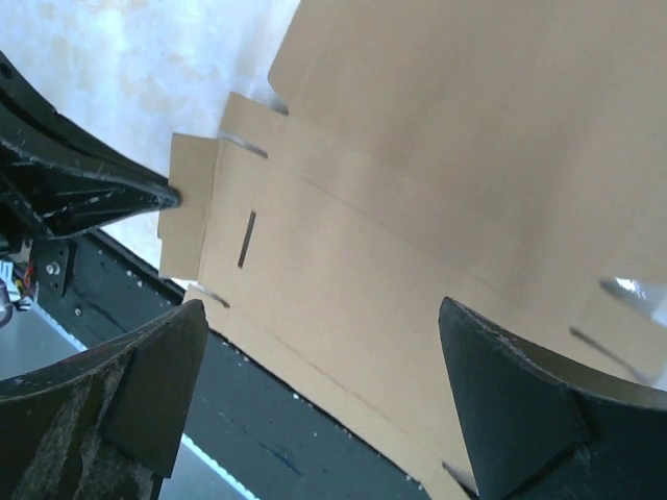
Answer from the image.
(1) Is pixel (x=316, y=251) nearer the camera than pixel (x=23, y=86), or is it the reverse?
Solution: Pixel (x=23, y=86).
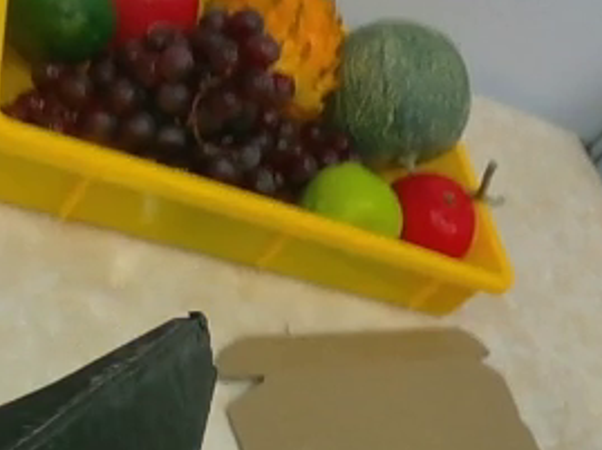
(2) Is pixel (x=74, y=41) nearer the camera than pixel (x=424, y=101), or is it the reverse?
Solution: Pixel (x=74, y=41).
